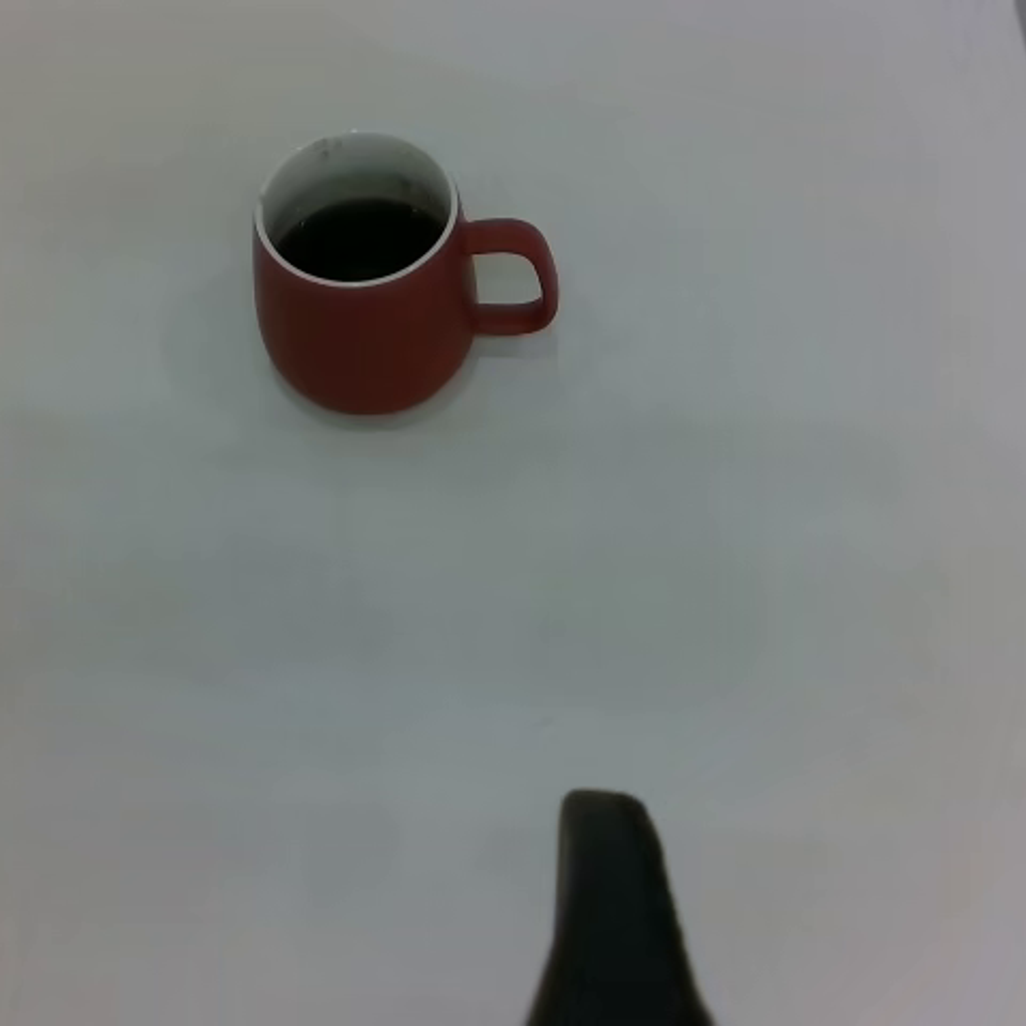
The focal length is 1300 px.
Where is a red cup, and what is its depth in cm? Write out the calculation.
Location: (366, 347)
Endpoints: (314, 144), (452, 373)
Size in the image = sqrt((452 - 314)**2 + (373 - 144)**2) = 267 px
Physical size ~ 11.2 cm
Depth = focal length * physical size / size in the image = 1300 * 11.2 / 267 = 54.5 cm
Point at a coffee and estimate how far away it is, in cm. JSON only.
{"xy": [358, 240], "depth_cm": 57.1}
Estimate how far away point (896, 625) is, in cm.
52.2
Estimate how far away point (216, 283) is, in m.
0.616
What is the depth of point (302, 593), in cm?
53.6
